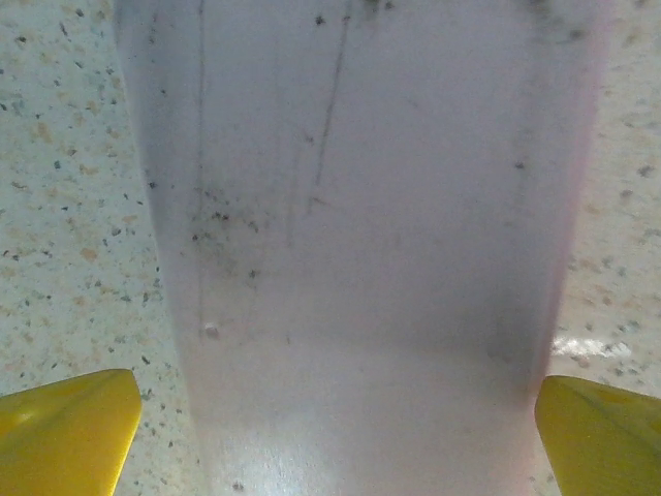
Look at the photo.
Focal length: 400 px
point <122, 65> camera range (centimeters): 10
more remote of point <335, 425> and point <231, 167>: point <335, 425>
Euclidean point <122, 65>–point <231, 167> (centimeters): 4
